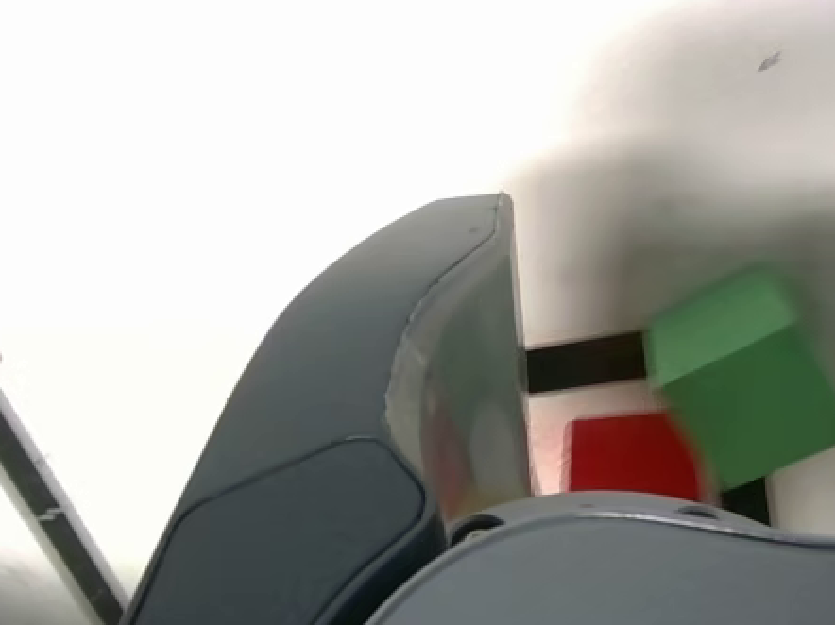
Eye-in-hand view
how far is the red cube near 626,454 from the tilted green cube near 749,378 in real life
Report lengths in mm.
57 millimetres
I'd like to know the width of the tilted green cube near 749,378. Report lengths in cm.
3.8 centimetres
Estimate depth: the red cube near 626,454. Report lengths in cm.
23.1 centimetres
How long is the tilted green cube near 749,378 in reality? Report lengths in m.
0.054 metres
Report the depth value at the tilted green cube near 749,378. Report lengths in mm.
189 millimetres
